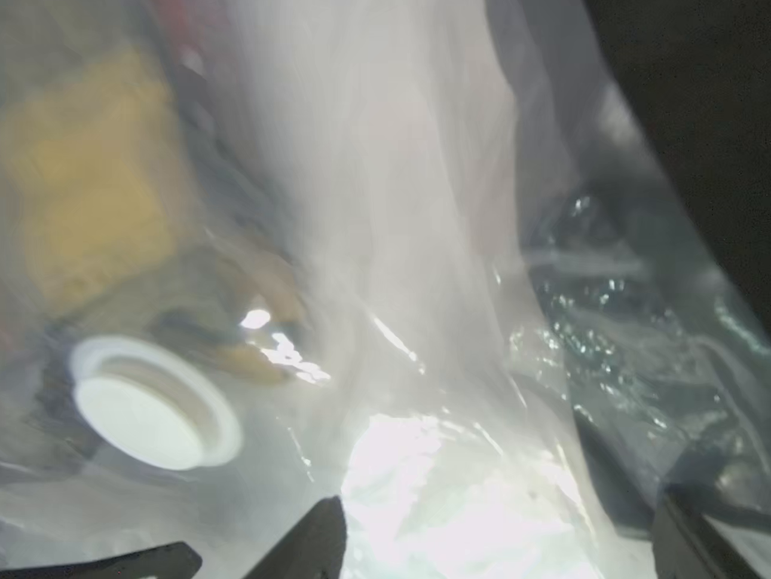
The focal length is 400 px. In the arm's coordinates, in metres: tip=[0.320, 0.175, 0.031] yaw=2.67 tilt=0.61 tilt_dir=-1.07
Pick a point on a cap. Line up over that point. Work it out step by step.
Cap: pixel (145, 414)
Going straight down, the gripper lands at: (499, 460)
Error right in the image: about -0.114 m
Error up in the image: about -0.001 m
Image right, in the arm's axes = (cos(yaw), sin(yaw)) = (cos(2.67), sin(2.67)) = (-0.891, 0.454)
Image up, in the arm's axes = (-sin(yaw), cos(yaw)) = (-0.454, -0.891)
Move = error right * image right + error up * image up = -0.114 * (-0.891, 0.454) + (-0.001) * (-0.454, -0.891) = (0.102, -0.051) m
New position = tip + move = (0.320, 0.175) + (0.102, -0.051) = (0.422, 0.124) m
Distance to move = sqrt(0.102^2 + (-0.051)^2) = 0.114 m
Lined up before moving (within 0.02 m)? 0.114 >= 0.02, so no
